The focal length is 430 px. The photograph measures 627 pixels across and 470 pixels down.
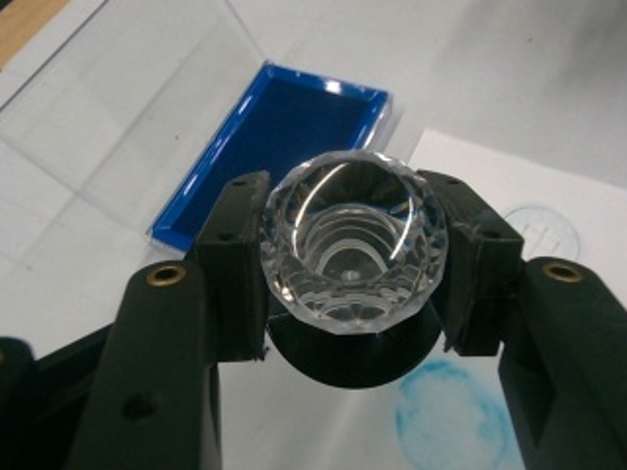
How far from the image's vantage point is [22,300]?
9.30 inches

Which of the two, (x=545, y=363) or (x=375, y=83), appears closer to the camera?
(x=545, y=363)

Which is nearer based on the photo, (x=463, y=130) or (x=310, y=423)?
(x=310, y=423)

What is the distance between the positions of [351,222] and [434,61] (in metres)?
0.217

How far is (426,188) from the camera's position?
0.096 metres

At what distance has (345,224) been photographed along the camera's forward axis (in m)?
0.097

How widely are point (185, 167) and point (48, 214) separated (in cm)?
8.9

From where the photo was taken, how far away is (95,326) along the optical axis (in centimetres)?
22.3

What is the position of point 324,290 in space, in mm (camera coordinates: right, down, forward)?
(2, 12, 90)

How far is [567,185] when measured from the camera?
219 mm

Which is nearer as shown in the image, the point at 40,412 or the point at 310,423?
the point at 40,412

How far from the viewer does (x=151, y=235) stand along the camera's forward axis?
0.223 metres

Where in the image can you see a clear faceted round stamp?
(353,239)

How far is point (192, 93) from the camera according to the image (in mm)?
290

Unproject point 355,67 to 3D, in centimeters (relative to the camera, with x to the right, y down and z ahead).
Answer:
(2.8, -11.1, 27.9)

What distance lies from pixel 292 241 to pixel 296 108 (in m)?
0.173

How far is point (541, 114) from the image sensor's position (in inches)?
9.49

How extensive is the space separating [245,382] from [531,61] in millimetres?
251
